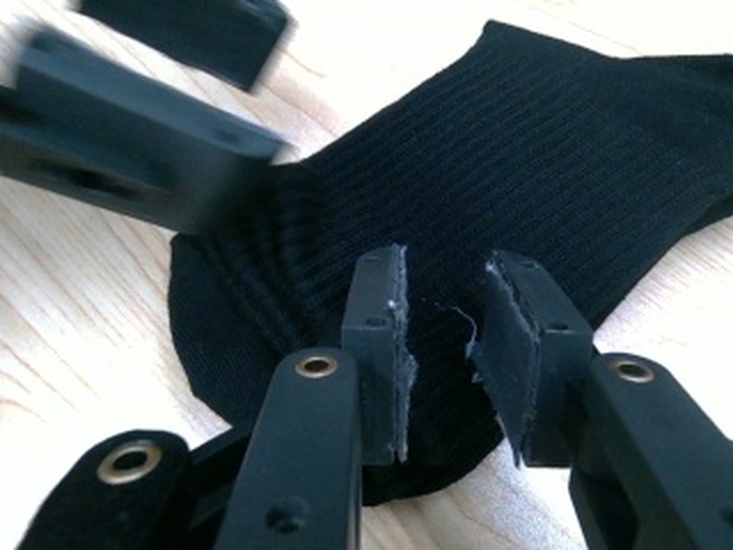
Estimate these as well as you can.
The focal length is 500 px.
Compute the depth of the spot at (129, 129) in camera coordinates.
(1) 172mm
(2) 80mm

2

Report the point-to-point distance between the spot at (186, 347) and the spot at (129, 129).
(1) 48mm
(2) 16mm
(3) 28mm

1

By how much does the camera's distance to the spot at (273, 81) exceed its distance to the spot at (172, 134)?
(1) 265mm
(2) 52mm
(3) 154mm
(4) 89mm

4

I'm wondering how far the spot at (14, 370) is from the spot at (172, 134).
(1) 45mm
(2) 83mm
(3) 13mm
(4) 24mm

2

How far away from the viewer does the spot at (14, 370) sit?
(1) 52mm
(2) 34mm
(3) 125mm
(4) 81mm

3

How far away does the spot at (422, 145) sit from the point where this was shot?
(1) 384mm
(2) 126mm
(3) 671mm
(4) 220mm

2

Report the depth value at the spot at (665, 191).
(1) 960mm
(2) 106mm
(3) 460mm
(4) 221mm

2

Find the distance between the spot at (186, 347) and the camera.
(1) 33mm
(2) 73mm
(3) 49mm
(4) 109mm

4

